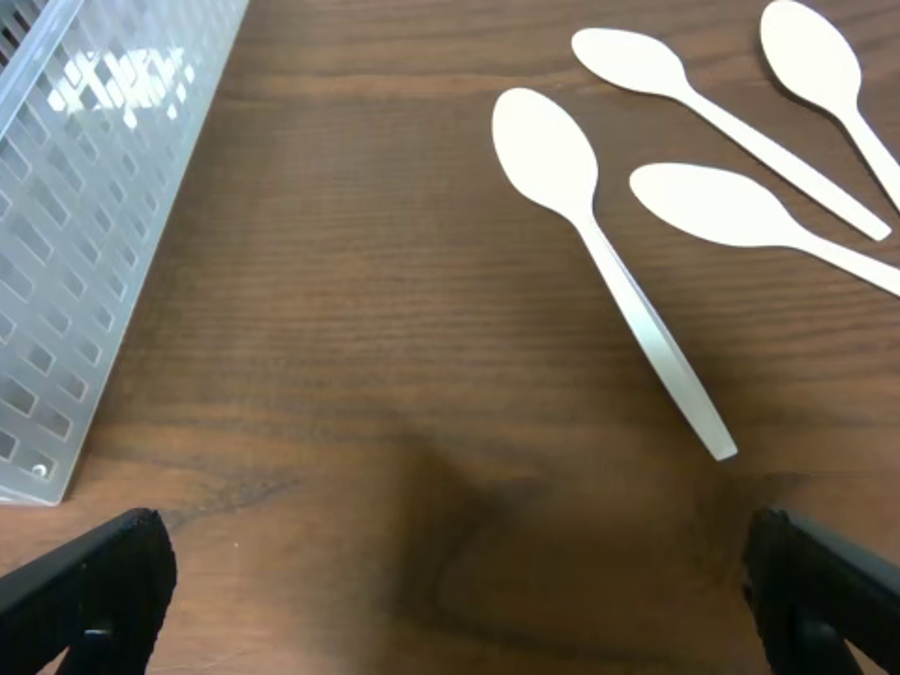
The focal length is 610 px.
| the white basket seen at (32, 100) side relative to gripper (left/right) | Left. |
| end effector to the white basket seen at (32, 100) axial | 11.6cm. |
